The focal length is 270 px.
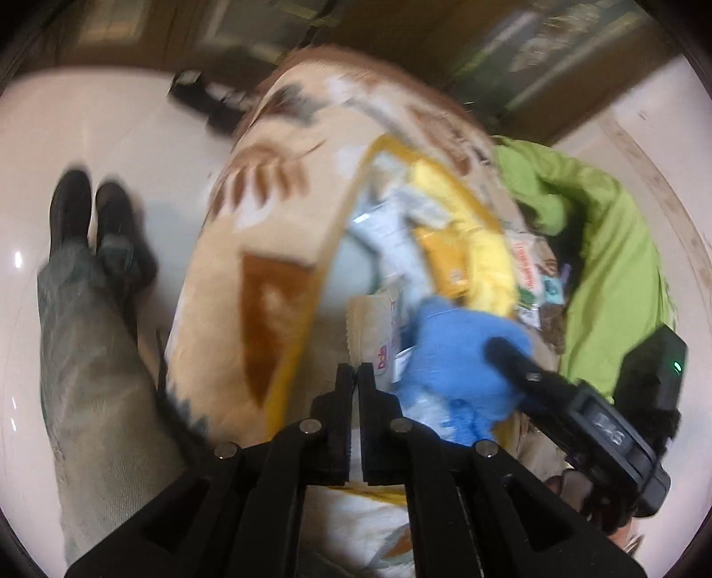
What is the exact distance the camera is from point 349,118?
284 millimetres

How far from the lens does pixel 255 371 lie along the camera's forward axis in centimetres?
15.6

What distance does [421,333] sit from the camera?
17.2 cm

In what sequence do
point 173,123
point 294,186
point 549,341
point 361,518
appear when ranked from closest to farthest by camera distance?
point 361,518 < point 294,186 < point 549,341 < point 173,123

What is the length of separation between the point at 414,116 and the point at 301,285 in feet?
1.235

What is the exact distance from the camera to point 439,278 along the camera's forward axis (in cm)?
23.5

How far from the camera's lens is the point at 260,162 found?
211 millimetres

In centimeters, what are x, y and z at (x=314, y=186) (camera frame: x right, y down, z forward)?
(-3.4, -9.7, 22.0)

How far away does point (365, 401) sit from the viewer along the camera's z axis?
0.312 ft

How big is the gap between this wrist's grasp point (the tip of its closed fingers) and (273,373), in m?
0.058

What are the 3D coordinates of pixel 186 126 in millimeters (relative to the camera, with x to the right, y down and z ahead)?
(-565, -580, 651)

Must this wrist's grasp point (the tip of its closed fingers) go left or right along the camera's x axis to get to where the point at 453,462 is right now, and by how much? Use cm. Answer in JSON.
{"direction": "right", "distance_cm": 2.9}

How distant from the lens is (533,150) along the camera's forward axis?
0.535 meters

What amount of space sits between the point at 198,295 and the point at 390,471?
0.508ft

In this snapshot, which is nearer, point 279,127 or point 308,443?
point 308,443

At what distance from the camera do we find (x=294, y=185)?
0.213 meters

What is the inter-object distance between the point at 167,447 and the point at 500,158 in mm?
741

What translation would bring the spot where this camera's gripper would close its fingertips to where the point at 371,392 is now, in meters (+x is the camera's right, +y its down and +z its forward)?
(0.007, 0.001, -0.030)

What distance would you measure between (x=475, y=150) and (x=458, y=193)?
0.310 m

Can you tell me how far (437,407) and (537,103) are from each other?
1250 mm

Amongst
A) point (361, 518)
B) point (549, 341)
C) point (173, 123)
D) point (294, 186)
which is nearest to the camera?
point (361, 518)

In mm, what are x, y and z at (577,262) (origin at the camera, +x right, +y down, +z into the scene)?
(477, -77, 438)

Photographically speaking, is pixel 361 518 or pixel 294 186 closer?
pixel 361 518

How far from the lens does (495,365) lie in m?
0.151

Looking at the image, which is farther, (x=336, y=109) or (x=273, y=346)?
(x=336, y=109)

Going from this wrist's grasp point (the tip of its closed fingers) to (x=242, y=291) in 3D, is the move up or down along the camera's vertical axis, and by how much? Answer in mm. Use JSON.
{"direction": "up", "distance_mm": 39}

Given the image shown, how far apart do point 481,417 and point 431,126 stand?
1.441ft
